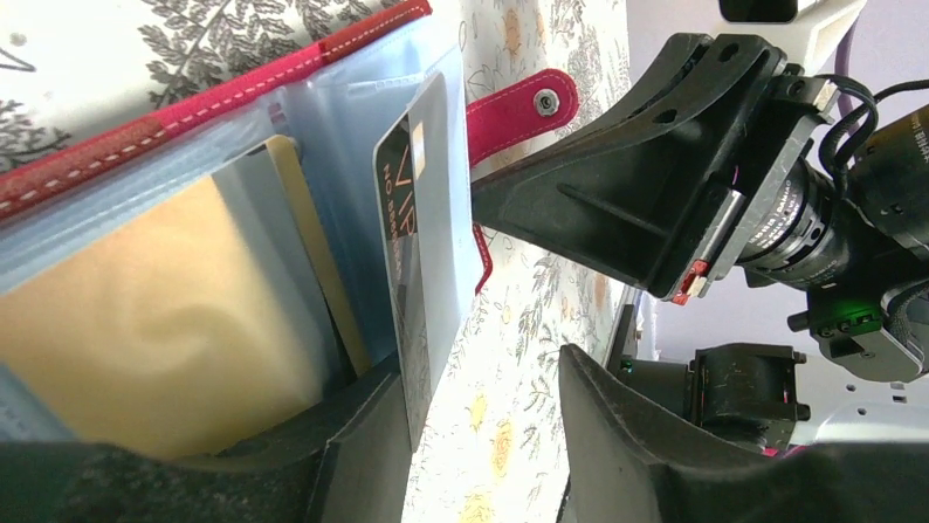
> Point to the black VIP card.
[404, 269]
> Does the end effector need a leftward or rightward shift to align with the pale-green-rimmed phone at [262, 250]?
not in the image
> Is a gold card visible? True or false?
true
